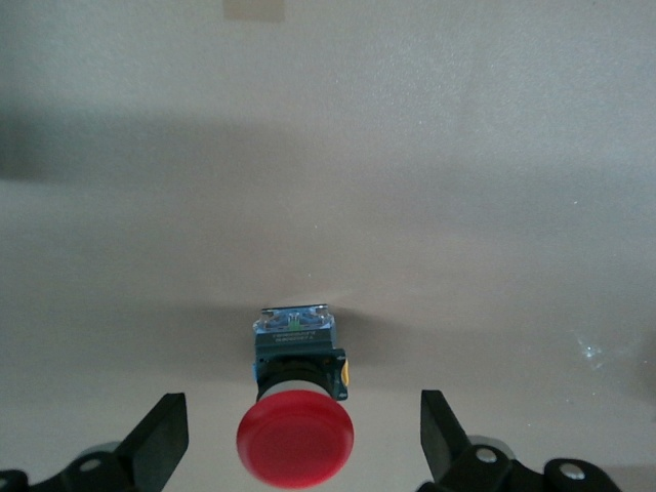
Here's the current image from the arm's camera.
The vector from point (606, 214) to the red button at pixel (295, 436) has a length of 18.0cm.
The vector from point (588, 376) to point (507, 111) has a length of 16.2cm.
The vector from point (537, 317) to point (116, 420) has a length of 23.3cm.
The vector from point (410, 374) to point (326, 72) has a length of 15.8cm.
